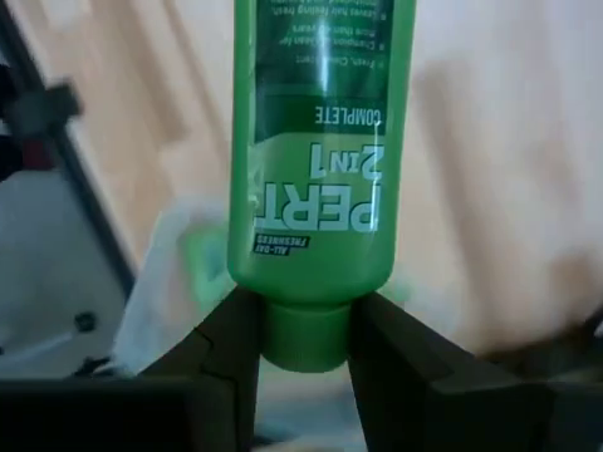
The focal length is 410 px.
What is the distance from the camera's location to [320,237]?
0.082m

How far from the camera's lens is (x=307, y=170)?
0.265 ft

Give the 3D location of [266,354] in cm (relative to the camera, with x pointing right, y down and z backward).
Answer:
(-0.8, 2.9, -9.0)

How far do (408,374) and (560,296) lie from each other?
29.9 cm

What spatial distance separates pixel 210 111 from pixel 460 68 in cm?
16.7

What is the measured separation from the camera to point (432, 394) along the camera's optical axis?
0.194ft

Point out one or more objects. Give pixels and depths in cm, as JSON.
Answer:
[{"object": "green bottle", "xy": [315, 138], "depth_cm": 8.0}]

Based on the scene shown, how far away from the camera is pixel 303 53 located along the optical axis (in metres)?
0.077

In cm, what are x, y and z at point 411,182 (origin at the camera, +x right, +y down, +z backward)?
(7.5, -3.0, -29.0)

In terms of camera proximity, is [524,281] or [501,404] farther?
[524,281]

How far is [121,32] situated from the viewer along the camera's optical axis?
0.868 ft

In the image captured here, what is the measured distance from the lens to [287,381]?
0.331 m

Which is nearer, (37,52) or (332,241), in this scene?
(332,241)

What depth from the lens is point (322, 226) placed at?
82 millimetres

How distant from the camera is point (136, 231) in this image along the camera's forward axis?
0.984ft

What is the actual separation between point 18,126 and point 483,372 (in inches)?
13.15

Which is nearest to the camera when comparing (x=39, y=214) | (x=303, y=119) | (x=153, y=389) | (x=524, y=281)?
(x=153, y=389)

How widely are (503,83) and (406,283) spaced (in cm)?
14.9
